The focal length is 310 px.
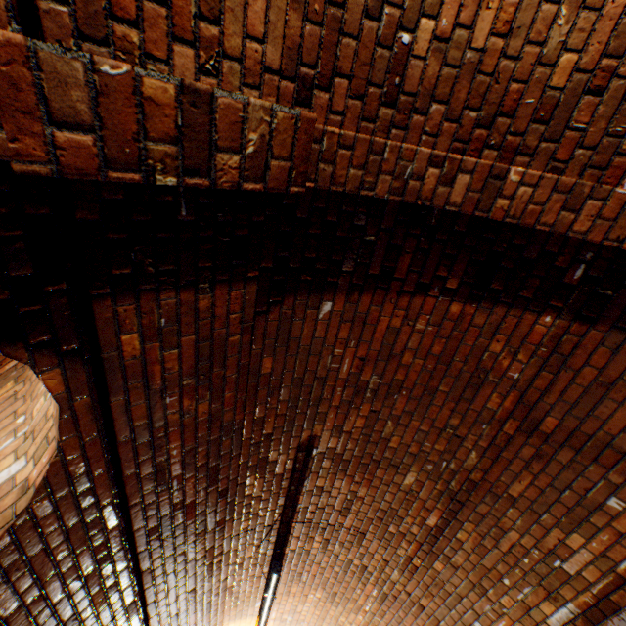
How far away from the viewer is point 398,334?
2.40 meters

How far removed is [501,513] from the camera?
9.04ft

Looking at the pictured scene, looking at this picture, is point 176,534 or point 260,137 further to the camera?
point 176,534

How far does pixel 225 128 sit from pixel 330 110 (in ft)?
2.22

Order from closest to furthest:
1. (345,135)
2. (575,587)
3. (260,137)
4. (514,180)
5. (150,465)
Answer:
(260,137), (345,135), (514,180), (150,465), (575,587)

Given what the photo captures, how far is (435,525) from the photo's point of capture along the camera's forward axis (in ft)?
10.5

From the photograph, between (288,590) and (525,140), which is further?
(288,590)

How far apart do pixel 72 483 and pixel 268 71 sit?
237 cm

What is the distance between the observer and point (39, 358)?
138 centimetres

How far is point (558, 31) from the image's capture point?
60.2 inches

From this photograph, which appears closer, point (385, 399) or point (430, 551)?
point (385, 399)

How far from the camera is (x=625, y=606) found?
7.39 feet

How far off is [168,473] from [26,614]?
105cm

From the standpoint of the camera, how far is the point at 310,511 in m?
3.56

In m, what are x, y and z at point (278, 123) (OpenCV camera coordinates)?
(-0.15, -0.79, 1.31)

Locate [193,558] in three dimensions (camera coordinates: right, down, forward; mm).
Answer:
(-1119, 2296, 2922)

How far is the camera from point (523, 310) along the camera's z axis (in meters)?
2.13

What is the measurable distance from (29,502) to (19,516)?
7 cm

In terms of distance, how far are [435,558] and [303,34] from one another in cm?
455

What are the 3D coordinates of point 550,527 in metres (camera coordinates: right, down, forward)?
(1.90, 1.72, 2.51)

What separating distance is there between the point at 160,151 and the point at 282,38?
0.72 metres

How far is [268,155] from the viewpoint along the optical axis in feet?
4.44

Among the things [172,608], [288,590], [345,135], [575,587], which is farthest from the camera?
[288,590]
